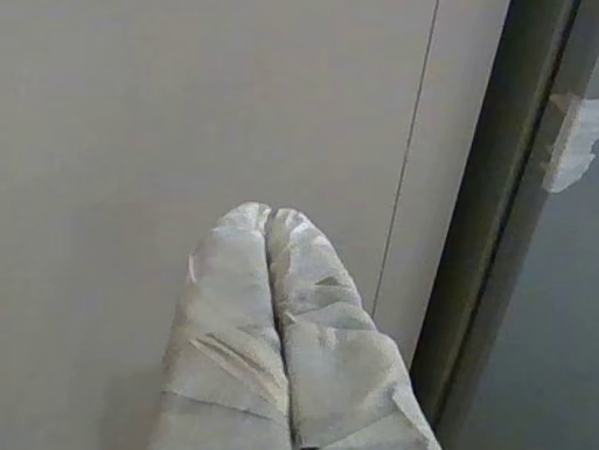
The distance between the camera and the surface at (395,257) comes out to 937 millimetres.
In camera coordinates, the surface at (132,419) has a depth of 980 millimetres.
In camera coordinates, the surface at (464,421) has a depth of 1022 millimetres.
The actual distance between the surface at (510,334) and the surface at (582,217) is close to 174 millimetres.
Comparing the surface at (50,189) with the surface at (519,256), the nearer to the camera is the surface at (50,189).
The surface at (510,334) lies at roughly 927 millimetres from the camera.
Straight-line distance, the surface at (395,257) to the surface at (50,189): 420 millimetres.
